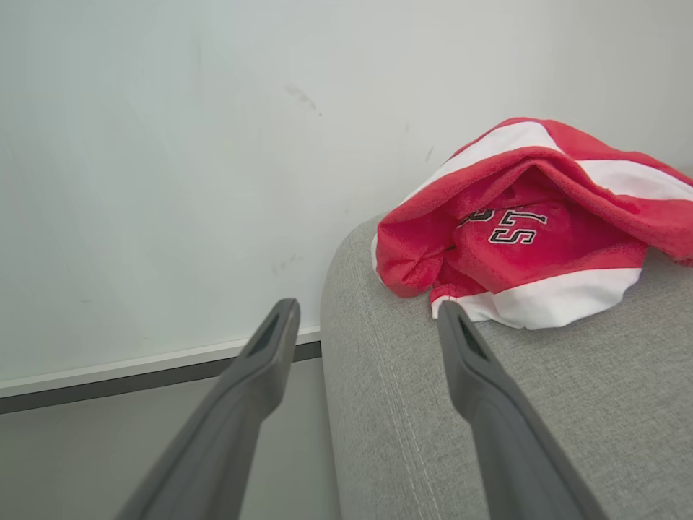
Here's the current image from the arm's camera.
Query: What's the distance to the pale wall located at <128, 180> from the camera position?
Result: 0.452 meters
Query: Tell me the distance from the viewpoint to the grey seat located at <634, 405>.
Result: 0.141 meters
Query: Point <560, 143> is how far from the camera?
Result: 0.208 meters
Query: the depth at point <167, 122>?
Result: 0.428 meters
Query: Depth estimate for point <388, 139>, please.
Result: 0.472 meters
